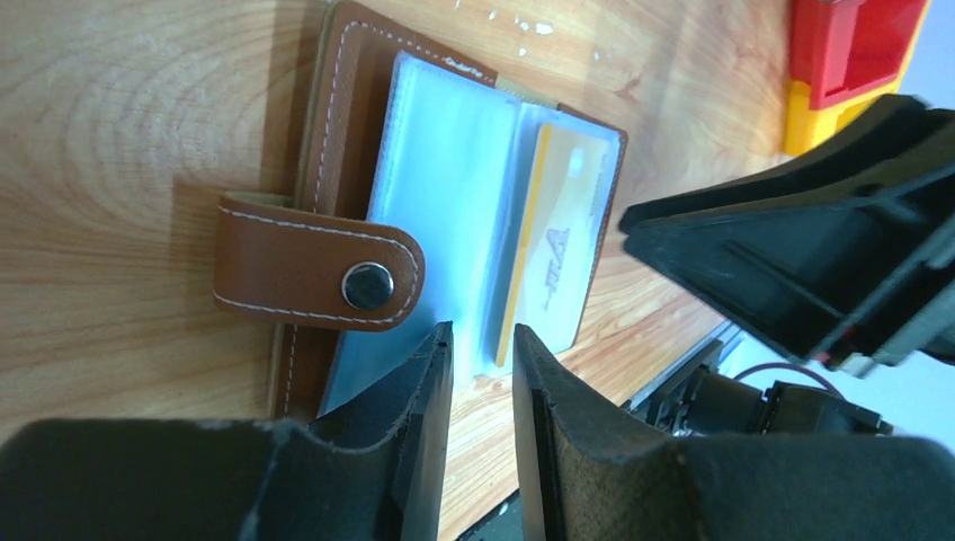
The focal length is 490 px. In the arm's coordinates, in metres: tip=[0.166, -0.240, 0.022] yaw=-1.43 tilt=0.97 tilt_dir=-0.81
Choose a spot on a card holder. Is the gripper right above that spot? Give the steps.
Card holder: at (296, 241)
Going straight down, the gripper lands at: (464, 325)
Gap right in the image ≈ -0.056 m
Gap up in the image ≈ 0.043 m
Image right, in the arm's axes = (cos(yaw), sin(yaw)) = (cos(-1.43), sin(-1.43)) = (0.140, -0.990)
Image up, in the arm's axes = (-sin(yaw), cos(yaw)) = (0.990, 0.140)
Move = gap right × image right + gap up × image up = -0.056 × (0.140, -0.990) + 0.043 × (0.990, 0.140) = (0.035, 0.061) m
Target = tip + move = (0.166, -0.240) + (0.035, 0.061) = (0.201, -0.179) m
Distance to move = √(0.035² + 0.061²) = 0.070 m
Lined up (within 0.02 m)? 0.070 ≥ 0.02, so no
